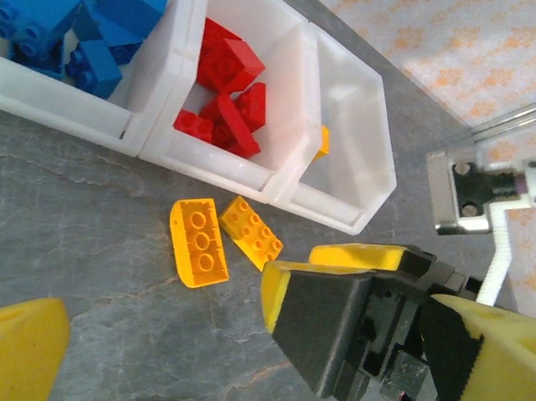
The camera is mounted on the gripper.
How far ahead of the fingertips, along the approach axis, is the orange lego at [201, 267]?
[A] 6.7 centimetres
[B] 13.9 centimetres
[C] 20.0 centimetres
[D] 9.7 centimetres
[B]
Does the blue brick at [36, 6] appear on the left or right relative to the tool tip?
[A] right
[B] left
[B]
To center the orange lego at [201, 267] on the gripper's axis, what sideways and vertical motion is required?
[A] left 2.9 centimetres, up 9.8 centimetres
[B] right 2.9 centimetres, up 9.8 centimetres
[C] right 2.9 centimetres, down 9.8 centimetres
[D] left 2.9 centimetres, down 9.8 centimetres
[D]
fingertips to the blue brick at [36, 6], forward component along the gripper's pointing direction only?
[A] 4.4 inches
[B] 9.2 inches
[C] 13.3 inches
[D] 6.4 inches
[D]
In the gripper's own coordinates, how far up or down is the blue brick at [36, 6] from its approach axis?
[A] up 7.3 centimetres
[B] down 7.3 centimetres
[A]
